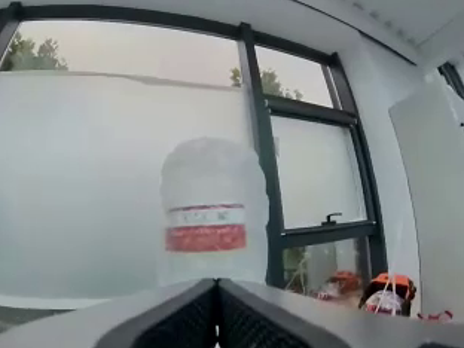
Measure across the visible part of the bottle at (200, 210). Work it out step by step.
Actual size ~ 24.9 cm
Endpoints: (163, 210), (267, 212)
Apparent size = sqrt((267 - 163)**2 + (212 - 210)**2) = 104 px
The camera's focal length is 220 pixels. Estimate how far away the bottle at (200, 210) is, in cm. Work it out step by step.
Distance = focal length * actual size / apparent size = 220 * 24.9 / 104 = 52.7 cm
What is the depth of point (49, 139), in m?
1.00
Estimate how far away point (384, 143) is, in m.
1.36
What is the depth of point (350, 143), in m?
1.55
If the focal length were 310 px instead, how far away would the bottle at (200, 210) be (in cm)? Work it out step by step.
Distance = focal length * actual size / apparent size = 310 * 24.9 / 104 = 74.2 cm
